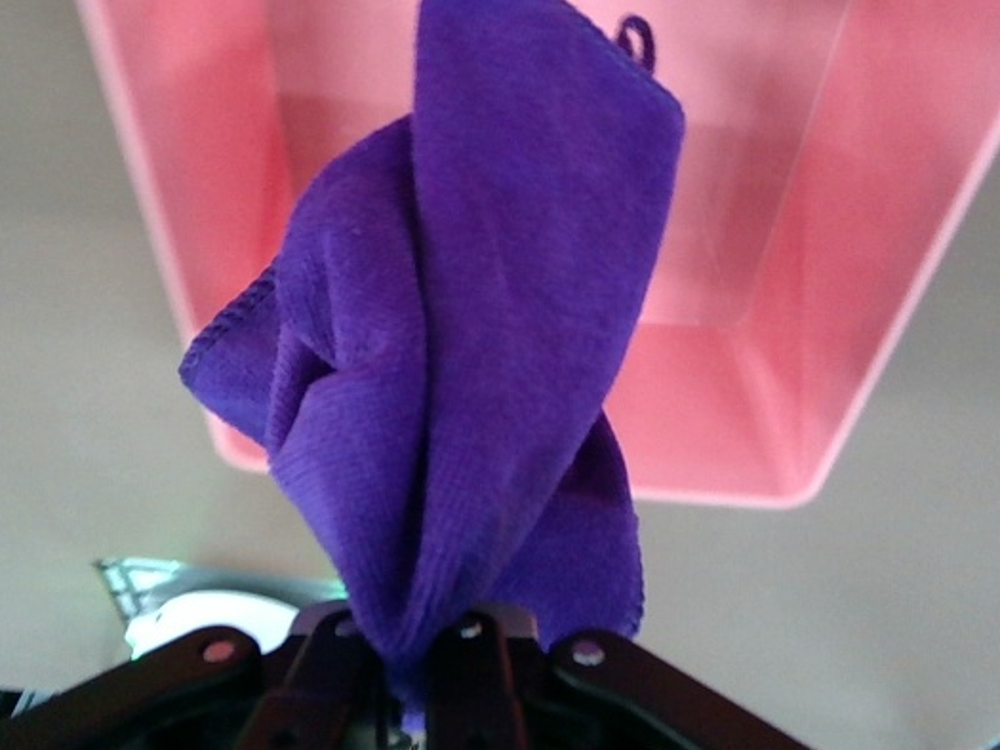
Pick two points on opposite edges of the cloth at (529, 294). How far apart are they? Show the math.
True size ≈ 11.7 cm
Edges: (349, 594), (657, 84)
Size in pixels = √((657 − 349)² + (594 − 84)²) = 596 px
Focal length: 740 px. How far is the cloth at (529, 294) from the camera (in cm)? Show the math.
Distance from the camera = focal length × true size ÷ size in pixels = 740 × 11.7 ÷ 596 = 14.5 cm
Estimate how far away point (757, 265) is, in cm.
34.7
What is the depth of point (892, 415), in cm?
40.0
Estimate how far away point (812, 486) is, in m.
0.285
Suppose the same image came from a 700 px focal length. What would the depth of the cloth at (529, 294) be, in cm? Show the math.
Distance from the camera = focal length × true size ÷ size in pixels = 700 × 11.7 ÷ 596 = 13.7 cm
